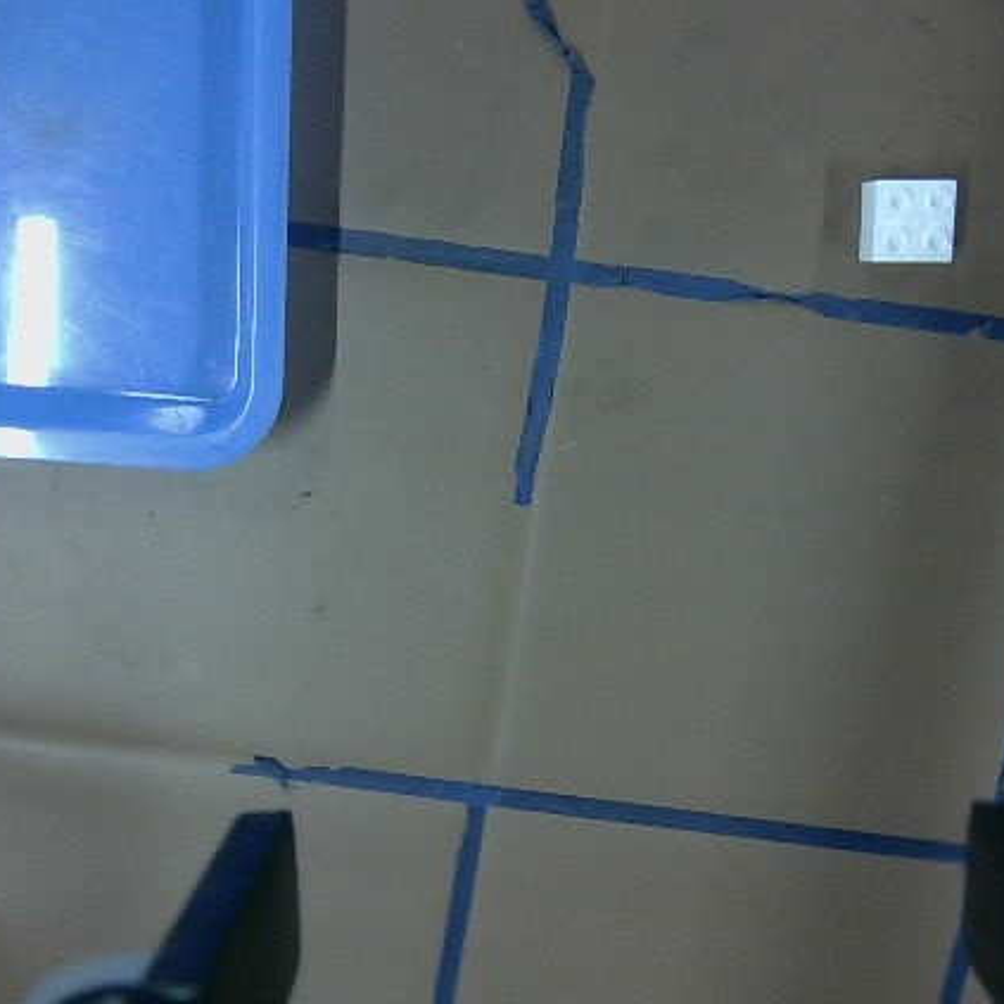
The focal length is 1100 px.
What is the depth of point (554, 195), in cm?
44.6
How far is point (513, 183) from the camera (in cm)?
44.5
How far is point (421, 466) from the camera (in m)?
0.468
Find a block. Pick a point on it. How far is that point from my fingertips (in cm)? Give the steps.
Where the fingertips would meet: pixel (627, 839), depth ≈ 16.0 cm
Block: pixel (905, 210), depth ≈ 43.1 cm
Forward = object depth - fingertip depth = 43.1 - 16.0 = 27.1 cm
Right of the fingertips ≈ 12.8 cm
Down from the fingertips ≈ -14.5 cm
Straight-line distance = √(forward² + right² + down²) = √(27.1² + 12.8² + (-14.5)²) = 33.3 cm
